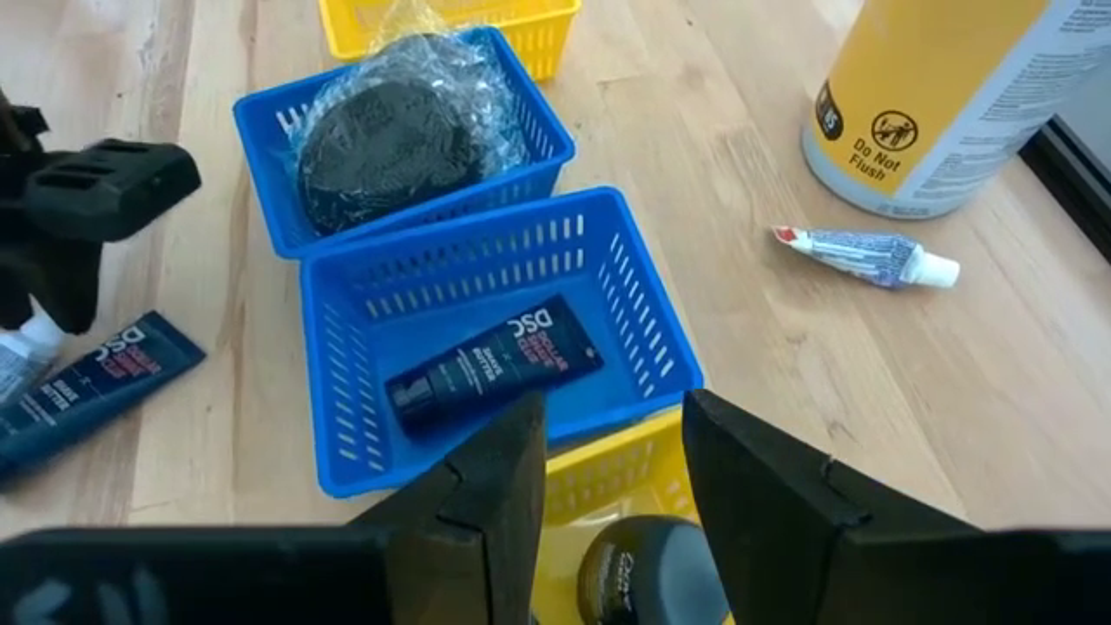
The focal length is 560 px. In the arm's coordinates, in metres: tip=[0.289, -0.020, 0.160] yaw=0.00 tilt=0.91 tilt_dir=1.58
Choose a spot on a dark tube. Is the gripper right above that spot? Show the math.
Dark tube: at (533, 353)
Where the gripper would land: (585, 550)
Offset right in the image ≈ -0.024 m
Offset up in the image ≈ 0.088 m
Image right, in the arm's axes = (cos(yaw), sin(yaw)) = (cos(0.00), sin(0.00)) = (1.000, 0.000)
Image up, in the arm's axes = (-sin(yaw), cos(yaw)) = (0.000, 1.000)
Move = offset right * image right + offset up * image up = -0.024 * (1.000, 0.000) + 0.088 * (0.000, 1.000) = (-0.024, 0.088) m
Goal = tip + move = (0.289, -0.020) + (-0.024, 0.088) = (0.265, 0.068) m
Distance to move = sqrt((-0.024)^2 + 0.088^2) = 0.091 m
Lined up (within 0.02 m)? 0.091 >= 0.02, so no
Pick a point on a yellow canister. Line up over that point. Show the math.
Yellow canister: at (955, 75)
Where the gripper would land: (585, 550)
Offset right in the image ≈ 0.171 m
Offset up in the image ≈ 0.188 m
Image right, in the arm's axes = (cos(yaw), sin(yaw)) = (cos(0.00), sin(0.00)) = (1.000, 0.000)
Image up, in the arm's axes = (-sin(yaw), cos(yaw)) = (0.000, 1.000)
Move = offset right * image right + offset up * image up = 0.171 * (1.000, 0.000) + 0.188 * (0.000, 1.000) = (0.171, 0.188) m
Goal = tip + move = (0.289, -0.020) + (0.171, 0.188) = (0.460, 0.168) m
Distance to move = sqrt(0.171^2 + 0.188^2) = 0.254 m
Lined up before moving (within 0.02 m)? 0.254 >= 0.02, so no
